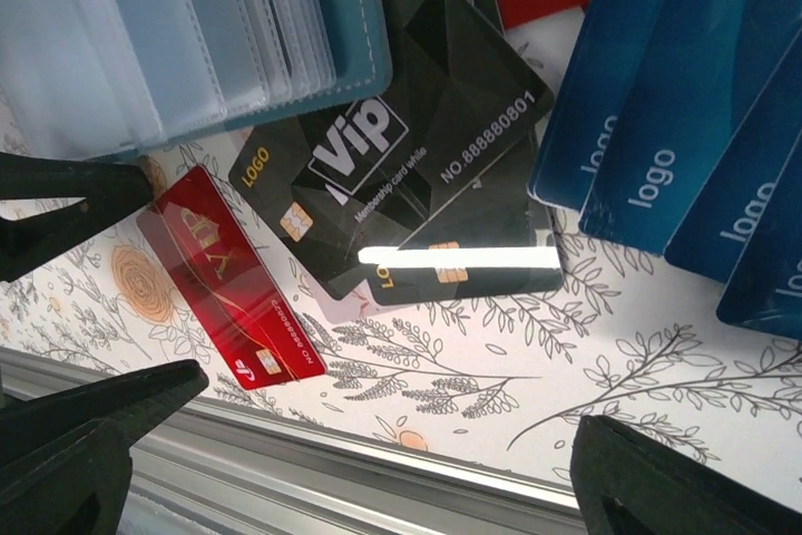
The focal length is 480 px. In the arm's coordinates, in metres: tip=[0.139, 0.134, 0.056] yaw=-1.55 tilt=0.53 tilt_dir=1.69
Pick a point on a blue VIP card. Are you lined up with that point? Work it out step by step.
Blue VIP card: at (719, 44)
Spot straight below the gripper: (451, 313)
Offset right in the image ≈ 0.043 m
Offset up in the image ≈ 0.070 m
Image right, in the arm's axes = (cos(yaw), sin(yaw)) = (cos(-1.55), sin(-1.55)) = (0.021, -1.000)
Image up, in the arm's axes = (-sin(yaw), cos(yaw)) = (1.000, 0.021)
Move = offset right * image right + offset up * image up = 0.043 * (0.021, -1.000) + 0.070 * (1.000, 0.021) = (0.071, -0.042) m
Target = tip + move = (0.139, 0.134) + (0.071, -0.042) = (0.210, 0.092) m
Length of the move = sqrt(0.071^2 + (-0.042)^2) = 0.082 m
Lined up (within 0.02 m)? 0.082 >= 0.02, so no
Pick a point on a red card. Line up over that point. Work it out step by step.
Red card: at (191, 227)
Spot straight below the gripper: (451, 313)
Offset right in the image ≈ -0.100 m
Offset up in the image ≈ 0.007 m
Image right, in the arm's axes = (cos(yaw), sin(yaw)) = (cos(-1.55), sin(-1.55)) = (0.021, -1.000)
Image up, in the arm's axes = (-sin(yaw), cos(yaw)) = (1.000, 0.021)
Move = offset right * image right + offset up * image up = -0.100 * (0.021, -1.000) + 0.007 * (1.000, 0.021) = (0.005, 0.100) m
Target = tip + move = (0.139, 0.134) + (0.005, 0.100) = (0.144, 0.234) m
Length of the move = sqrt(0.005^2 + 0.100^2) = 0.100 m
Already lined up (within 0.02 m)? 0.100 >= 0.02, so no
